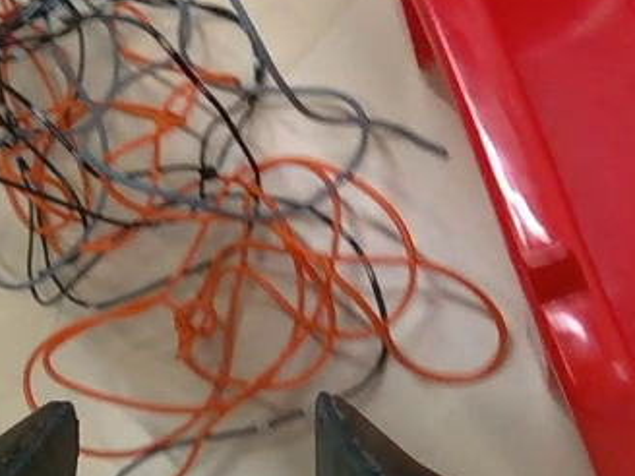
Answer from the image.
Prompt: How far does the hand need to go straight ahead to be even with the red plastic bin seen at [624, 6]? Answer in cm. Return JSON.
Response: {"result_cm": 9.9}

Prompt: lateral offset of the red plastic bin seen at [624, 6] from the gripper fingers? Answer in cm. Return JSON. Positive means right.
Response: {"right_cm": 10.6}

